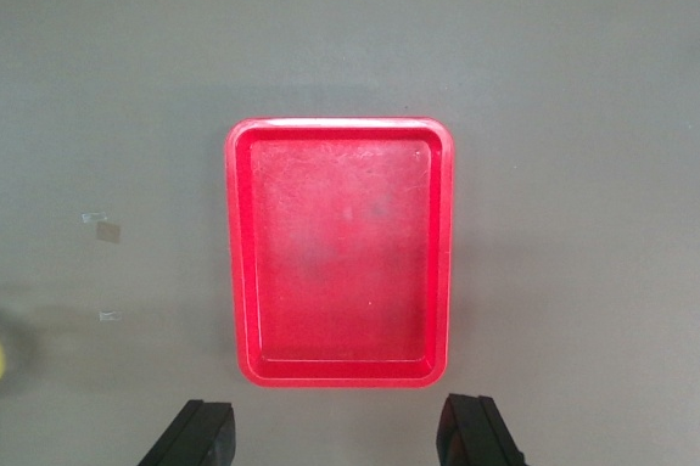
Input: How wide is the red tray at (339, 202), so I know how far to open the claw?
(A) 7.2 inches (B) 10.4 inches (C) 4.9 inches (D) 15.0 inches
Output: (B) 10.4 inches
